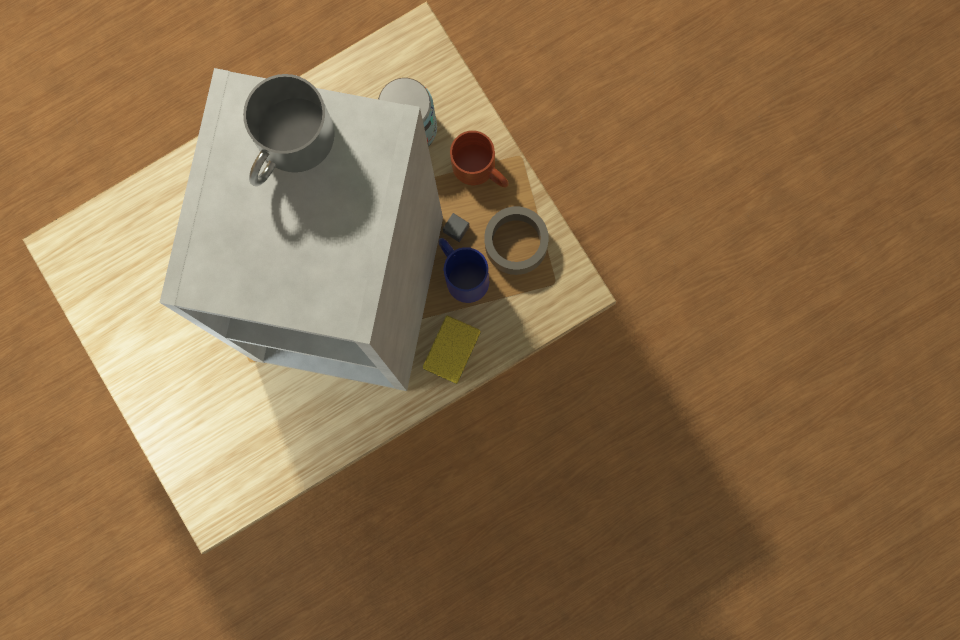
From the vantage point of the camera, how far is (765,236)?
9.330 feet

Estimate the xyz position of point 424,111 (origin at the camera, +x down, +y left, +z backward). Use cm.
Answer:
(-31.5, 8.4, -208.3)

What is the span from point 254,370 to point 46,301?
875 mm

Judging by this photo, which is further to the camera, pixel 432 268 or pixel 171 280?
pixel 432 268

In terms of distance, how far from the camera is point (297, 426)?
2160mm

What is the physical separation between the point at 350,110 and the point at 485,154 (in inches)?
24.58

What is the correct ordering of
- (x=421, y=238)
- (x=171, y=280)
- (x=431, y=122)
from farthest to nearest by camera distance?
(x=431, y=122) > (x=421, y=238) > (x=171, y=280)

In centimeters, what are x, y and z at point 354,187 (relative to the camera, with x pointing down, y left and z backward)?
(-15.3, 14.5, -159.5)

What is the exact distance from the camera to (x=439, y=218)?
214.2 cm

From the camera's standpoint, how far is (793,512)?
9.068ft

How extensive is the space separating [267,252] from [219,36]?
1.471 m

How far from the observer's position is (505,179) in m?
2.148

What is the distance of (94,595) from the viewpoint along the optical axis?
2.766 metres

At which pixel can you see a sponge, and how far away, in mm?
[451,349], 2148 mm

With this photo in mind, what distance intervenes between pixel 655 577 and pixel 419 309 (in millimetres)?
945

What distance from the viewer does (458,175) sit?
7.153 feet

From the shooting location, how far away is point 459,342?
7.053 ft

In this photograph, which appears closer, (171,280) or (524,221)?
(171,280)

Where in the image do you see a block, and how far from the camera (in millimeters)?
[456, 227], 2168 millimeters
